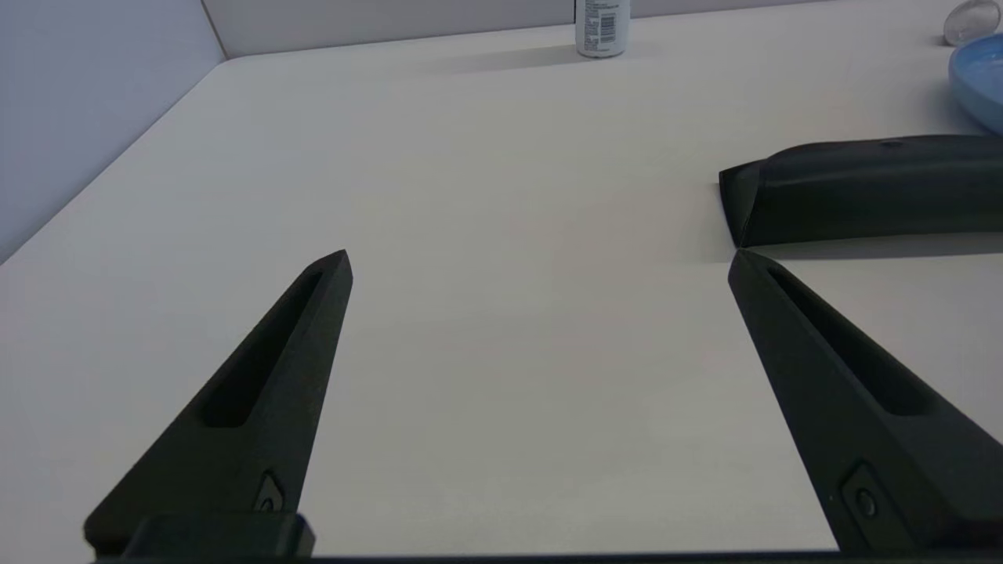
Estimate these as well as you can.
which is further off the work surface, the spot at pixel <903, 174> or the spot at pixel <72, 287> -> The spot at pixel <903, 174>
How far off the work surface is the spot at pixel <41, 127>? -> 5 cm
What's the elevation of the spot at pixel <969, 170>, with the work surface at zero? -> 4 cm
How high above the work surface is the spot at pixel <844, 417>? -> 10 cm
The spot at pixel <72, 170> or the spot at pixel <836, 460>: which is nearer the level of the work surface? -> The spot at pixel <72, 170>
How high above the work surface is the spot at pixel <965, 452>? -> 11 cm
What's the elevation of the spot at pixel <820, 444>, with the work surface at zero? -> 10 cm
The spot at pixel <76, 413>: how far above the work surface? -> 0 cm
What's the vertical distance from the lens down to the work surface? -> 18 cm
